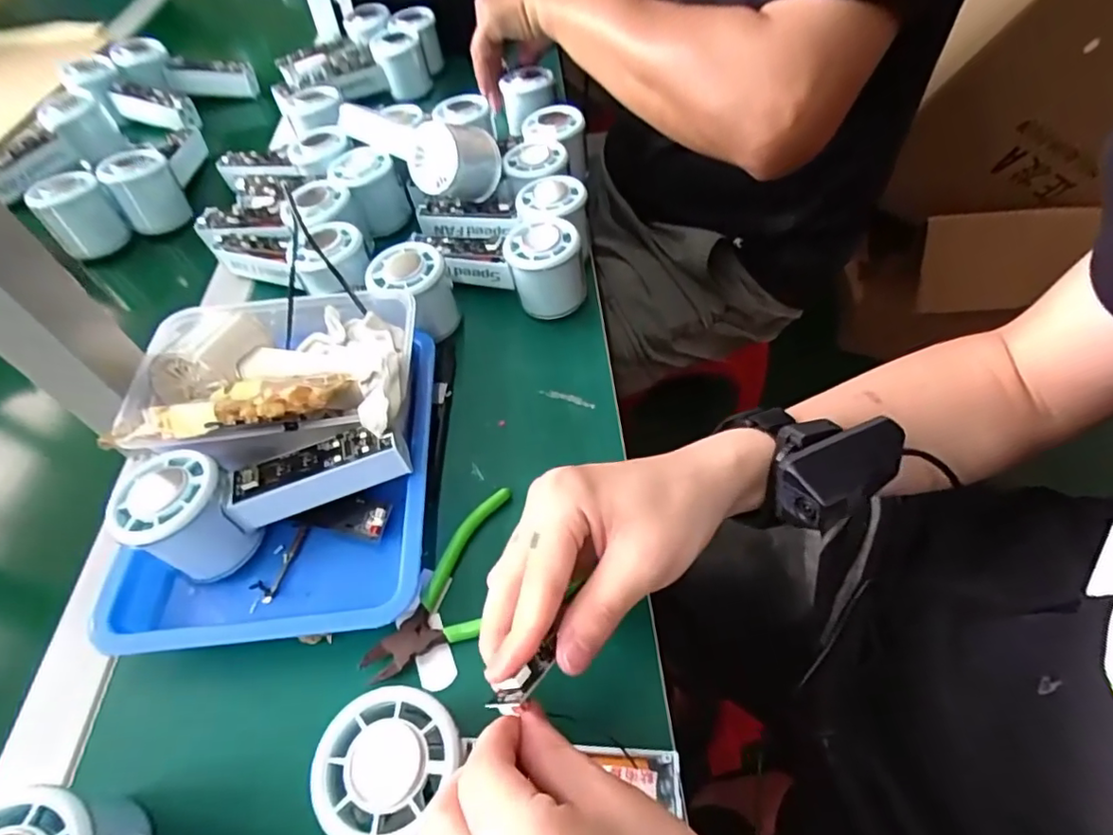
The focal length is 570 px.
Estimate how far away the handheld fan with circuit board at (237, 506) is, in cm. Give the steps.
Opposite edges: (106, 508), (409, 472)
Actual span ~ 18.0 cm
Span in the image = sqrt((409 - 106)**2 + (508 - 472)**2) = 305 px
Depth = focal length * actual span / span in the image = 570 * 18.0 / 305 = 33.6 cm
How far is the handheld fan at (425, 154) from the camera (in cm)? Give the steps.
Opposite edges: (338, 126), (501, 157)
Actual span ~ 14.5 cm
Span in the image = sqrt((501 - 338)**2 + (157 - 126)**2) = 166 px
Depth = focal length * actual span / span in the image = 570 * 14.5 / 166 = 49.8 cm
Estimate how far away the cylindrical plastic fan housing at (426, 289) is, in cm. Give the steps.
Opposite edges: (374, 258), (459, 324)
Actual span ~ 8.2 cm
Span in the image = sqrt((459 - 374)**2 + (324 - 258)**2) = 108 px
Depth = focal length * actual span / span in the image = 570 * 8.2 / 108 = 43.3 cm
